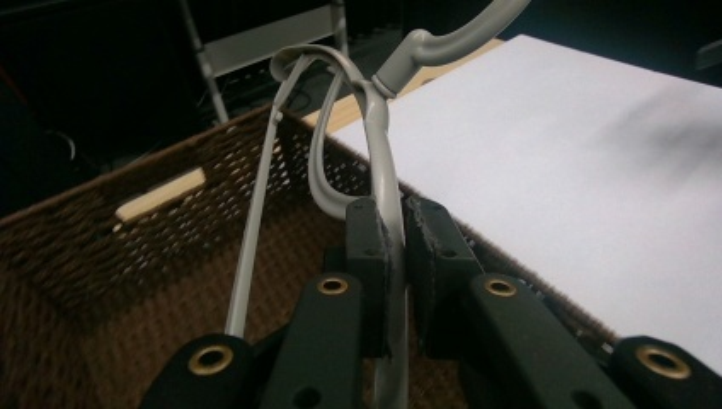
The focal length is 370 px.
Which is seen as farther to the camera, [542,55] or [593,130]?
[542,55]

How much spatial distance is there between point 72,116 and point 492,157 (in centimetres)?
155.8

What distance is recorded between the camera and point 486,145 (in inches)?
19.89

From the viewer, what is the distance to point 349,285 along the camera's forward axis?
69 mm

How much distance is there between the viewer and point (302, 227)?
0.403 metres

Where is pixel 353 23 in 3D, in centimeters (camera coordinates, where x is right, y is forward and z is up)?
(-5.4, 248.1, 122.4)

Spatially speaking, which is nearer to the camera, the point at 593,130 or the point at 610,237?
the point at 610,237

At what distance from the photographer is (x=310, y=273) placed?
1.184 ft

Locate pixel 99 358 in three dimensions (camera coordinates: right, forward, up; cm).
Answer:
(-22.0, 30.8, -12.9)

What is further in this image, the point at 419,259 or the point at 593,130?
the point at 593,130

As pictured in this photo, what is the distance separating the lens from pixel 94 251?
321mm

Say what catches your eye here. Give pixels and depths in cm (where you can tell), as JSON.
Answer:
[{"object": "grey utensil", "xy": [383, 162]}, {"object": "basket", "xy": [104, 247], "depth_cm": 32.6}]

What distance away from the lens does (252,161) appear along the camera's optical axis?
38.8 cm

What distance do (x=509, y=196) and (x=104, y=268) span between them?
1.398 ft

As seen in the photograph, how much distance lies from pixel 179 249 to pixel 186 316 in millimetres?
76

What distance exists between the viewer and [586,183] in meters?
0.443

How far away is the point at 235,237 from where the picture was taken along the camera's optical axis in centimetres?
39.4

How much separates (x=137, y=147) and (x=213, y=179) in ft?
4.652
